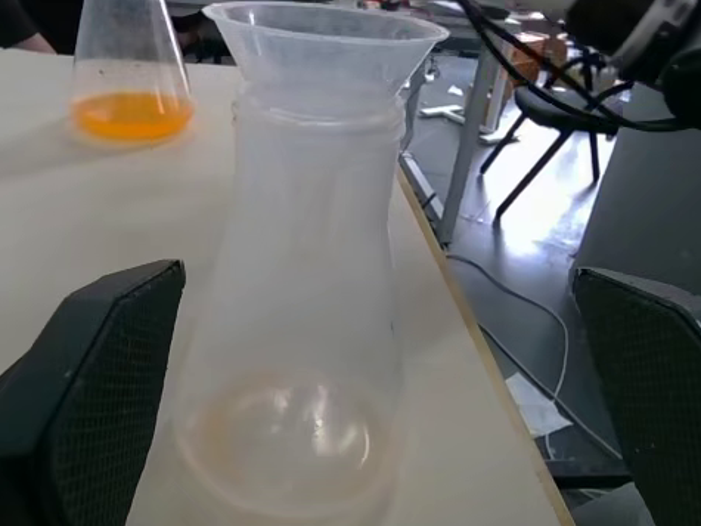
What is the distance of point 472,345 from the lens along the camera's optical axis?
0.873 feet

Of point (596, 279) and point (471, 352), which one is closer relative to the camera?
point (596, 279)

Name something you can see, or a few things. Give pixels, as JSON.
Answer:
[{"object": "funnel", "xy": [323, 43]}, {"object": "bottle", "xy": [298, 319]}]

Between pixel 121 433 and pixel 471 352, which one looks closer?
pixel 121 433

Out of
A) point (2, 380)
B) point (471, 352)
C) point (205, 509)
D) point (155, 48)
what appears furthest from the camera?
point (155, 48)

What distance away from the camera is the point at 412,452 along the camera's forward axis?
207 mm

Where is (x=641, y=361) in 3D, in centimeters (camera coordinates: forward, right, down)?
(8.3, 4.1, 1.4)

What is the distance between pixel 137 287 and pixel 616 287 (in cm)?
7.1

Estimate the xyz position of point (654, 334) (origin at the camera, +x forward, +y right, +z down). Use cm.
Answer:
(8.0, 4.1, 1.0)

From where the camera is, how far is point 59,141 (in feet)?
1.336

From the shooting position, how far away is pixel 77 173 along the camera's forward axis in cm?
36.9

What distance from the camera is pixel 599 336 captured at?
97mm

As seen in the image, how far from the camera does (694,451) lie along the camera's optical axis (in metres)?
0.070

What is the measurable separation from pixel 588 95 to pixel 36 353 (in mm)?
427

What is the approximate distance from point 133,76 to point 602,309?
1.225ft

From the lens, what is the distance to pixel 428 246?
332mm

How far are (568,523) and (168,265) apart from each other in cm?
16.4

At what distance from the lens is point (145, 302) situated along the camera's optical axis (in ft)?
0.266
